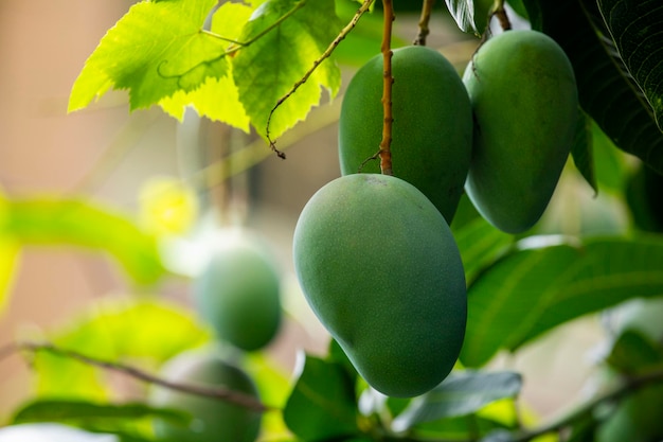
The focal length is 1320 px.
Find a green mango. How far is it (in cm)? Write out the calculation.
Location: (382, 280)
Opposite edges: (340, 178), (429, 388)
Apparent span = sqrt((429 - 340)**2 + (388 - 178)**2) = 228 px
Real span ~ 10.7 cm
Depth = focal length * real span / apparent span = 1320 * 10.7 / 228 = 61.9 cm
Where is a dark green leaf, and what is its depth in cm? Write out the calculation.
Location: (90, 411)
Opposite edges: (18, 411), (187, 418)
Apparent span = sqrt((187 - 18)**2 + (418 - 411)**2) = 169 px
Real span ~ 12.6 cm
Depth = focal length * real span / apparent span = 1320 * 12.6 / 169 = 98.4 cm
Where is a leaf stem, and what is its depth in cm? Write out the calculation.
Location: (142, 374)
Opposite edges: (0, 349), (273, 408)
Apparent span = sqrt((273 - 0)**2 + (408 - 349)**2) = 279 px
Real span ~ 19.1 cm
Depth = focal length * real span / apparent span = 1320 * 19.1 / 279 = 90.4 cm
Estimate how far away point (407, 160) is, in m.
0.671
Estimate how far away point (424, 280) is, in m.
0.620
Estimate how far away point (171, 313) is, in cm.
135.6
